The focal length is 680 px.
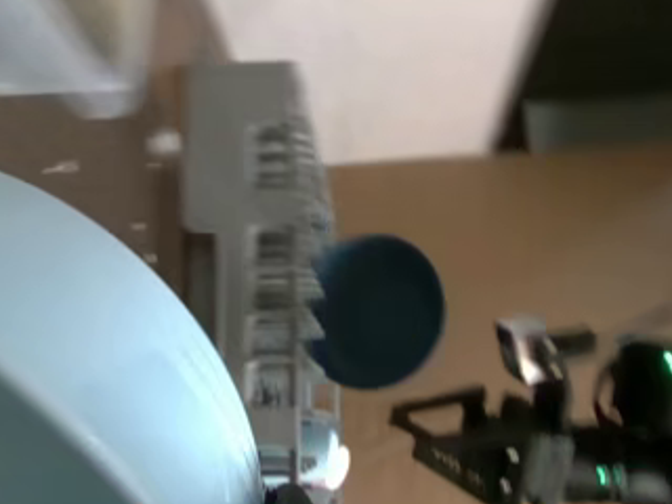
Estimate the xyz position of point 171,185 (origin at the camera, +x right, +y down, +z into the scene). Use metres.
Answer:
(-0.139, -0.055, 0.560)

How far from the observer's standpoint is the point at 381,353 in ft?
2.993

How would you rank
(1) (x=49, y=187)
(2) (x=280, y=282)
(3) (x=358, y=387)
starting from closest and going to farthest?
(1) (x=49, y=187) → (2) (x=280, y=282) → (3) (x=358, y=387)

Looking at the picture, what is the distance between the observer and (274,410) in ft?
1.808

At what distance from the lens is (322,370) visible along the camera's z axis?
93.3 cm

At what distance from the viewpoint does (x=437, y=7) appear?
79.1 cm

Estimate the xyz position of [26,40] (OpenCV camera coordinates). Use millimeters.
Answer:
(-73, -50, 155)

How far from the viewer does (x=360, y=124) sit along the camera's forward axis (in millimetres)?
1068

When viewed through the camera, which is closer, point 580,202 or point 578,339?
point 578,339

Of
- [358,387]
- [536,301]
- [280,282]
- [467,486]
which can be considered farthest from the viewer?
[536,301]

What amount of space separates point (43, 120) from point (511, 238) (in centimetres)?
94.9

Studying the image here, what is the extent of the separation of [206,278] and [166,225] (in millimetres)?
68

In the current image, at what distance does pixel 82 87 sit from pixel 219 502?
0.133 meters

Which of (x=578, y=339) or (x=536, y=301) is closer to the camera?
(x=578, y=339)

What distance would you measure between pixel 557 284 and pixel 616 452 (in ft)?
2.247

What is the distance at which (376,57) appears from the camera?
88.0cm

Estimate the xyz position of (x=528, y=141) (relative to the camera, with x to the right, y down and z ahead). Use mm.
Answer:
(322, -187, 1223)

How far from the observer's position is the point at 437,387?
1.129 metres

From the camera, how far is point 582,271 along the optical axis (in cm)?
116.5

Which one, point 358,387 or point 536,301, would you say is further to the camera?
point 536,301

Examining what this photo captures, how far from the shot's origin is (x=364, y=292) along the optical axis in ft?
3.021

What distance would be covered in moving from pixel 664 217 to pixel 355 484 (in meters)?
0.662

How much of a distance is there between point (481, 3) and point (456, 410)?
1.562 ft
